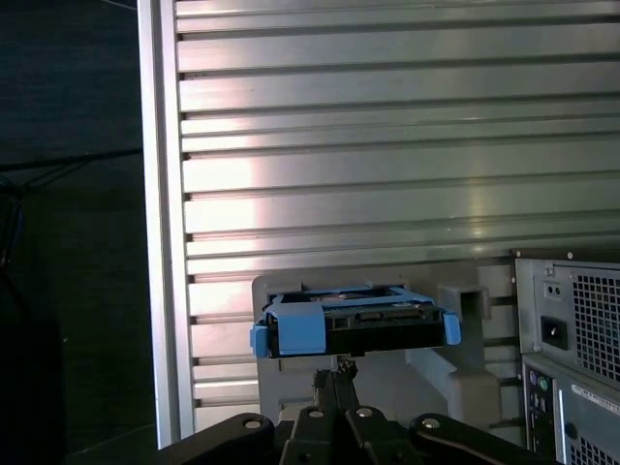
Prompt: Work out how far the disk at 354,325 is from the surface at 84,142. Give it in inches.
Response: 50.4 inches or so.

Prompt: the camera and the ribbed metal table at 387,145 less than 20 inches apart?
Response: yes

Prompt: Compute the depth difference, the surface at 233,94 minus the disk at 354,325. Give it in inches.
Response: About 6.2 inches further away.

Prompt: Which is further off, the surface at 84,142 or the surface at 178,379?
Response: The surface at 84,142 is the farther one.

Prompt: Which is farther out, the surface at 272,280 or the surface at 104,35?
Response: It would be the surface at 104,35.

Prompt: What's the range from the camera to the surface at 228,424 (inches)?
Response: It's about 4.1 inches away.

